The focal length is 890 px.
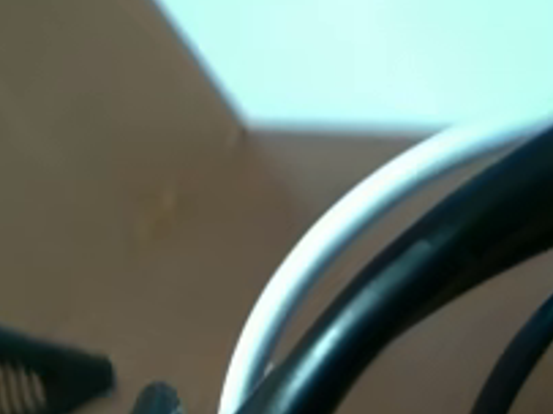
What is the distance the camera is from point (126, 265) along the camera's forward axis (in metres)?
1.009

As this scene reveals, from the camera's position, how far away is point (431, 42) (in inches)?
29.78

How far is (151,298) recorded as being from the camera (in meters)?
0.924

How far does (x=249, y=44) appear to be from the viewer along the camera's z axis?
95.6 centimetres

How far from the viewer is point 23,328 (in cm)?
96.8

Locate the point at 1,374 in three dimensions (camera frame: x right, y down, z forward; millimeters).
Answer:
(-108, 65, 342)

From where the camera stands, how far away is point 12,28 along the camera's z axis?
921mm

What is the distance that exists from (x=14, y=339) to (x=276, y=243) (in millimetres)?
537

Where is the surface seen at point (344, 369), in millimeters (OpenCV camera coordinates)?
(5, 13, 75)

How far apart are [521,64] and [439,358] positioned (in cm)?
23.8

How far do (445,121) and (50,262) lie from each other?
45.9 cm

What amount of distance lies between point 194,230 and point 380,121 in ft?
0.783

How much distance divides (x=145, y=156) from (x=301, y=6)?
29.8cm

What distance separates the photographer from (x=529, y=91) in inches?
28.30

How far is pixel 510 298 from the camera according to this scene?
2.119 ft

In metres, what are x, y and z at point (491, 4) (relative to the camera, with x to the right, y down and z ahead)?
(0.161, -0.154, 0.675)

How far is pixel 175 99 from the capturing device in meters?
1.053
